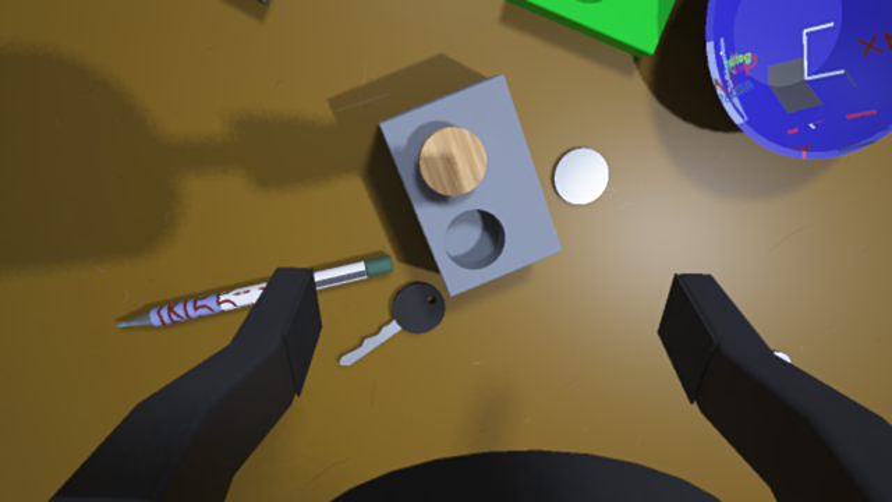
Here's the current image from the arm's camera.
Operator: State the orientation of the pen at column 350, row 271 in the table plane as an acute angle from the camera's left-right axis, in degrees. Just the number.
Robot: 12
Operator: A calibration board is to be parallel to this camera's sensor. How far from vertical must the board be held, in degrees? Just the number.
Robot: 73
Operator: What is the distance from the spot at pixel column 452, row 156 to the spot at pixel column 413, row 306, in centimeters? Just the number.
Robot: 8.0
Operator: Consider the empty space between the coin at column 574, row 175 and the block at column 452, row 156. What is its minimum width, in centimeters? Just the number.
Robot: 1.3
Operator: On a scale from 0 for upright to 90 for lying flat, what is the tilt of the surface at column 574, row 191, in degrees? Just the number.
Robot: 90
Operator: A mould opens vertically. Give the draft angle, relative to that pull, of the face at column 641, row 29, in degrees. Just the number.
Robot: 90
